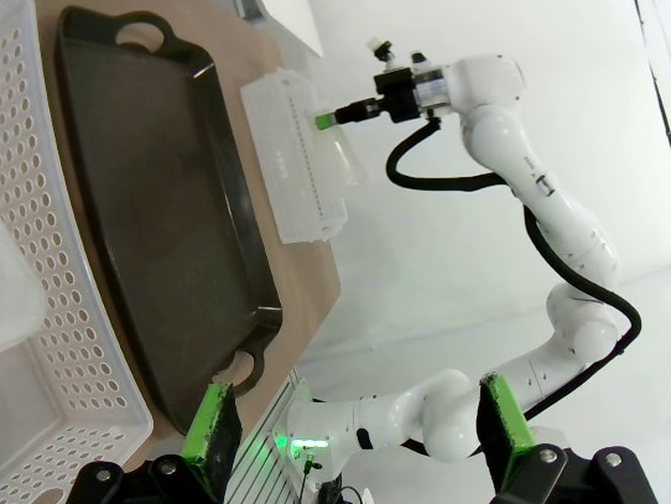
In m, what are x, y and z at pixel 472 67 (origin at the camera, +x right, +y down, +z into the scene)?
(0.215, -0.292, 0.646)

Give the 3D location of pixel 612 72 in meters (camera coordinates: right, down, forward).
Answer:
(1.094, -0.715, 1.444)

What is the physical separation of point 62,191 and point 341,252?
160.5cm

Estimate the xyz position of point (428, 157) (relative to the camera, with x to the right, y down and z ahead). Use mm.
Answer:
(357, -361, 1671)

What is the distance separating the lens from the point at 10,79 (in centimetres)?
20.4

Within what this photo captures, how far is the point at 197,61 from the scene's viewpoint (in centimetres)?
53.0

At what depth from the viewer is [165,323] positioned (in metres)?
0.397

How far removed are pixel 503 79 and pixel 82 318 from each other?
0.652 metres

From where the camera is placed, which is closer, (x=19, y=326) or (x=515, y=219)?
(x=19, y=326)

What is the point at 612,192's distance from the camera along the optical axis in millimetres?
1598

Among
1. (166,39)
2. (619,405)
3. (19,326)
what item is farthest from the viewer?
(619,405)

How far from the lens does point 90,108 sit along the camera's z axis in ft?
1.131

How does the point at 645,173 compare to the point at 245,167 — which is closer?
the point at 245,167

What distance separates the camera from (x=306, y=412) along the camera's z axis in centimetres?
99.8

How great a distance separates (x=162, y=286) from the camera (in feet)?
1.331

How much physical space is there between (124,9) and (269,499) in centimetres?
86.7

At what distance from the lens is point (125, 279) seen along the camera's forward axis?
356 millimetres

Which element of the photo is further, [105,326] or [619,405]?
[619,405]

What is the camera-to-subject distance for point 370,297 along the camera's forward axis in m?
1.870

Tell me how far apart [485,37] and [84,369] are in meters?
1.665

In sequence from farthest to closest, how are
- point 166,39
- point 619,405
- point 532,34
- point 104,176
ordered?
point 619,405 > point 532,34 > point 166,39 > point 104,176

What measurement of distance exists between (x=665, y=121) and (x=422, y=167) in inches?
43.01

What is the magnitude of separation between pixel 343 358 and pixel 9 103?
1861 millimetres
